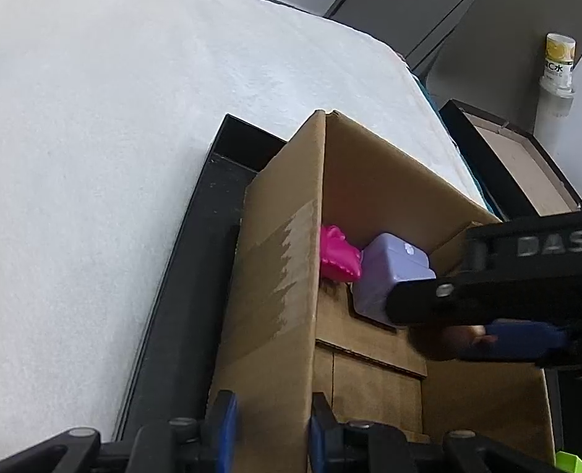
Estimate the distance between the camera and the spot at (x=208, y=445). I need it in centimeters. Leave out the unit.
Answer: 9.7
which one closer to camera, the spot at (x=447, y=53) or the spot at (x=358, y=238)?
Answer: spot at (x=358, y=238)
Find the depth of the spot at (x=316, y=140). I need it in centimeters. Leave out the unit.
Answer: 21.0
